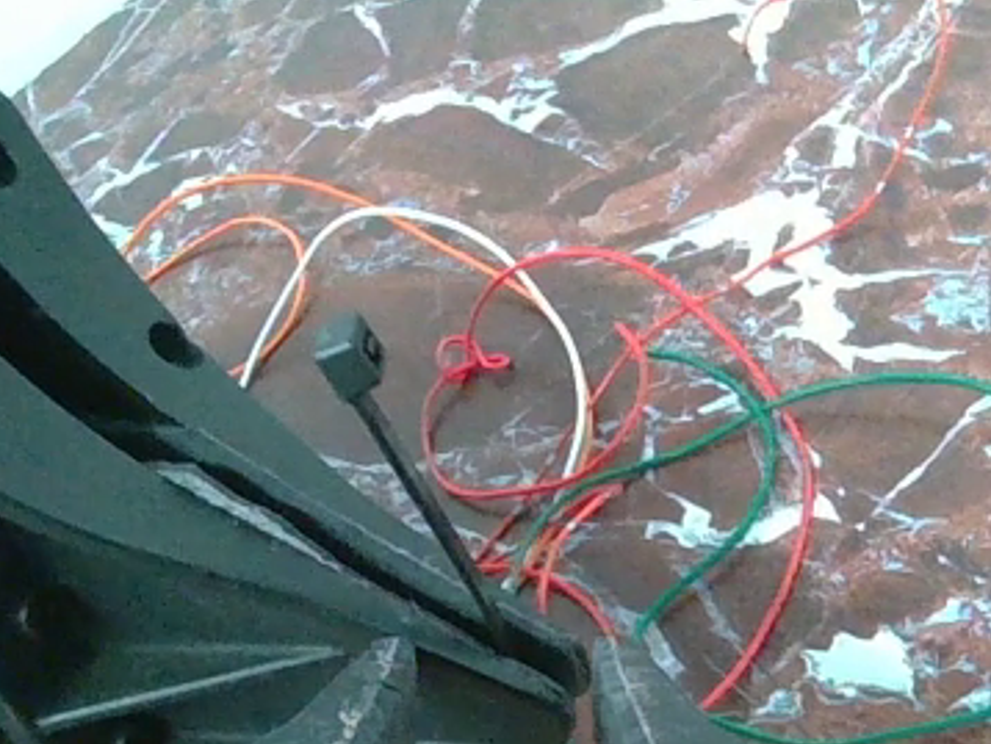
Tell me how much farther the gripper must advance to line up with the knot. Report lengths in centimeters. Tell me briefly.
15.0 centimetres along the approach axis.
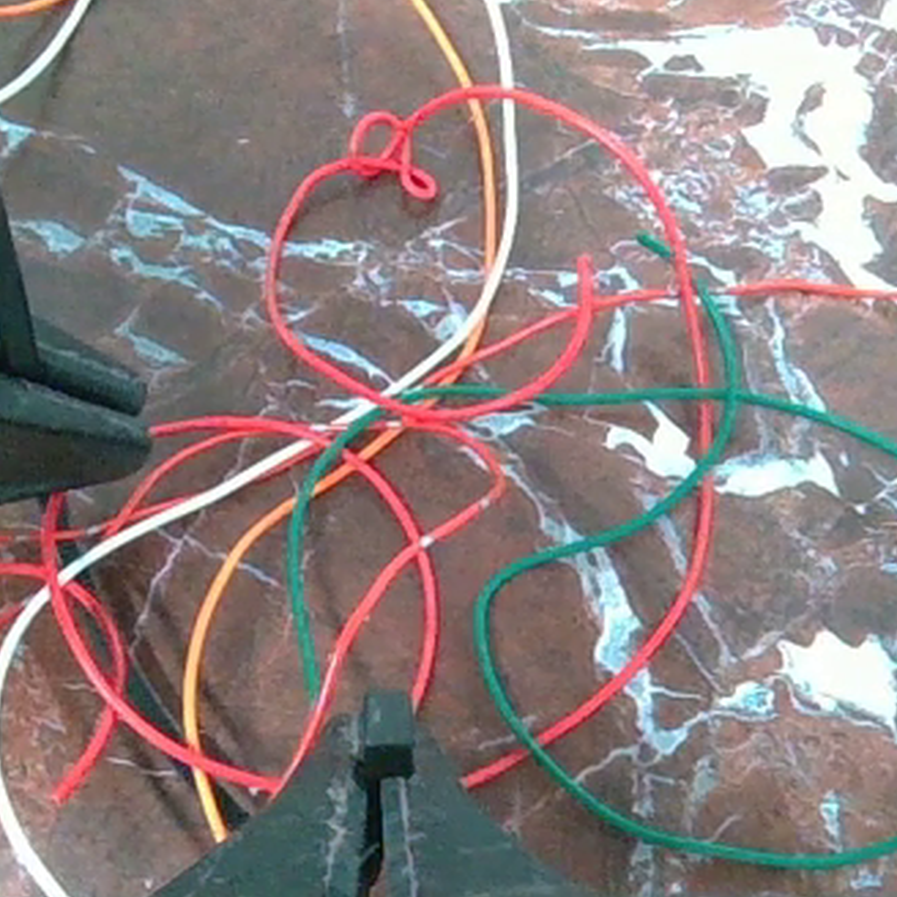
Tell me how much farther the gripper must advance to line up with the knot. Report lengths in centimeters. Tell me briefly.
12.4 centimetres along the approach axis.
